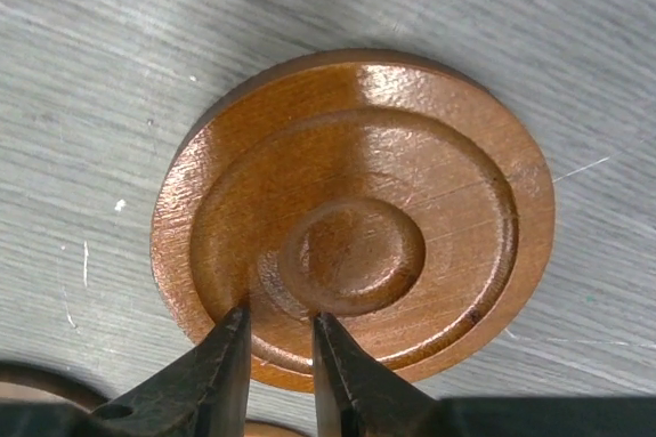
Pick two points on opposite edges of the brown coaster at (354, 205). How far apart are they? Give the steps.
Actual size ≈ 10.5 cm
Edge pixels: (152, 238), (552, 197)
Size in the image = √((552 − 152)² + (238 − 197)²) = 402 px
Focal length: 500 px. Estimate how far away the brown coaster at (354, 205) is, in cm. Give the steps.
Depth = focal length × actual size ÷ size in the image = 500 × 10.5 ÷ 402 = 13.1 cm
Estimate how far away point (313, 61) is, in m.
0.111
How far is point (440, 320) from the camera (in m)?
0.151
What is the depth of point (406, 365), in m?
0.159
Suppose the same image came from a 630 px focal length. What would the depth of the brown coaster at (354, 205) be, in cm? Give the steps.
Depth = focal length × actual size ÷ size in the image = 630 × 10.5 ÷ 402 = 16.5 cm
